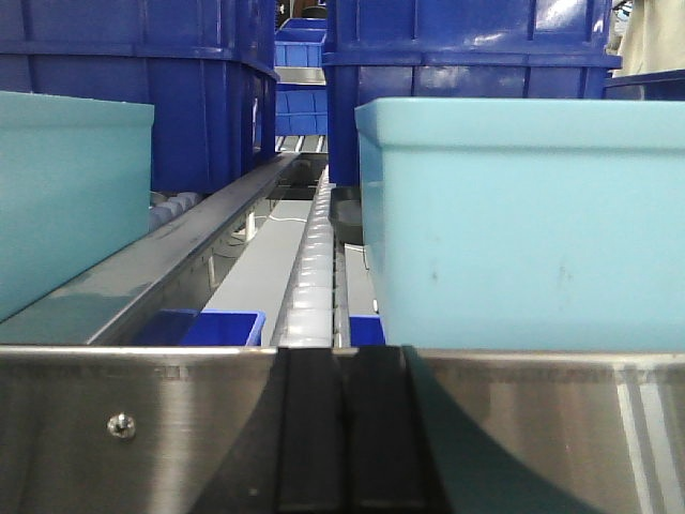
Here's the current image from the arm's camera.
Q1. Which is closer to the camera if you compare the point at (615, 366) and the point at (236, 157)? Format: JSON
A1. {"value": "point at (615, 366)"}

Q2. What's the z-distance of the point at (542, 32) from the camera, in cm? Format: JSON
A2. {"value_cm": 61.9}

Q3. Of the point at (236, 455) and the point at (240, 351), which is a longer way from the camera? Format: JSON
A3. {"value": "point at (240, 351)"}

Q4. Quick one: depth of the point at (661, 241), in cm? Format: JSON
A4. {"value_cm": 23.5}

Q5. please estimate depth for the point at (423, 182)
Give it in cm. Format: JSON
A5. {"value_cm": 22.9}

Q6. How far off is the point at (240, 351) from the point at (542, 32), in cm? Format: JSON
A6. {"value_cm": 57.4}

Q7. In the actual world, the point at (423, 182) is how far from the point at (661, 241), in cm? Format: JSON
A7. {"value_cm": 10.9}

